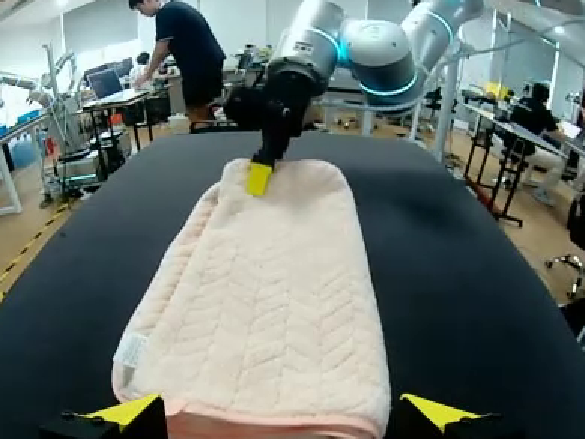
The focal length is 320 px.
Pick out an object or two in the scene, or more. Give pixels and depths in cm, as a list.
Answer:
- black table (460, 253): 35.8 cm
- folded pink towel (265, 313): 21.6 cm

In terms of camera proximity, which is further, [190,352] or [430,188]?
[430,188]

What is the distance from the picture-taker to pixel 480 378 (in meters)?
0.206

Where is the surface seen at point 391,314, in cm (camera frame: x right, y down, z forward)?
(9.0, 8.3, 26.8)

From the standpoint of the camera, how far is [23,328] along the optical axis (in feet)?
0.722

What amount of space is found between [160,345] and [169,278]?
8.2 centimetres

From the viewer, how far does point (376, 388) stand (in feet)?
0.523

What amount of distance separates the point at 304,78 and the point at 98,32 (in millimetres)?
4792

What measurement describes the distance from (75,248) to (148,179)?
0.665 ft

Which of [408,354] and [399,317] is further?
[399,317]

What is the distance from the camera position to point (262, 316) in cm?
21.3

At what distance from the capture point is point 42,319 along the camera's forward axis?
234 millimetres

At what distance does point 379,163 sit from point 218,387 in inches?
21.04

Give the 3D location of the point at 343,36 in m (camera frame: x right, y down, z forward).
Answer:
(0.082, -0.293, 0.441)

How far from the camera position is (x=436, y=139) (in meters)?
2.124

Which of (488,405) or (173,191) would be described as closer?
(488,405)

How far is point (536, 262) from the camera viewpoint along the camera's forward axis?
5.356ft

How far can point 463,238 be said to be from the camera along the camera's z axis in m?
0.389
